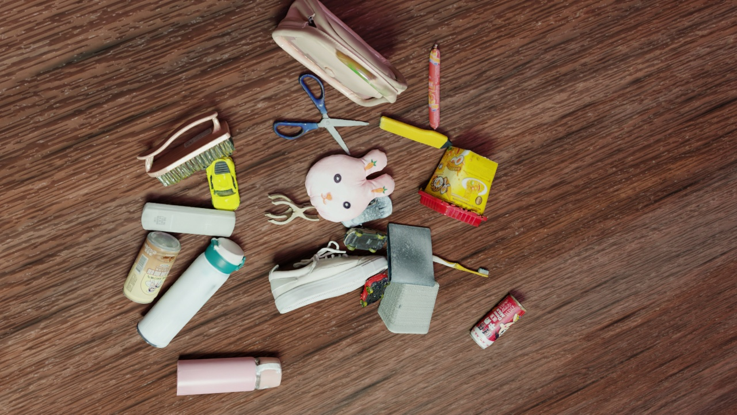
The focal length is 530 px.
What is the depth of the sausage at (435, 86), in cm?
93.8
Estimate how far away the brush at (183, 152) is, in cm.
83.5
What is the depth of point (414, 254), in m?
1.023
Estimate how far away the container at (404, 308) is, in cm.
108.2
